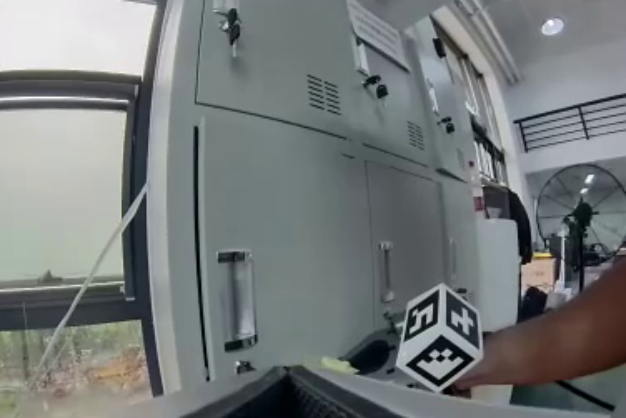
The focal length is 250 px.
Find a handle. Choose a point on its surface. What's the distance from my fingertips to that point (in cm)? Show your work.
Where the fingertips would meet: pixel (298, 359), depth ~ 11.0 cm
Handle: pixel (240, 262), depth ~ 27.4 cm
Forward = object depth - fingertip depth = 27.4 - 11.0 = 16.4 cm
Right of the fingertips ~ -5.3 cm
Down from the fingertips ~ -3.3 cm
Straight-line distance = sqrt(forward**2 + right**2 + down**2) = sqrt(16.4**2 + (-5.3)**2 + (-3.3)**2) = 17.5 cm
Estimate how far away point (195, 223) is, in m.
0.268
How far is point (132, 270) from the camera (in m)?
0.809
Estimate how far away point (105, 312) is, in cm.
75.0
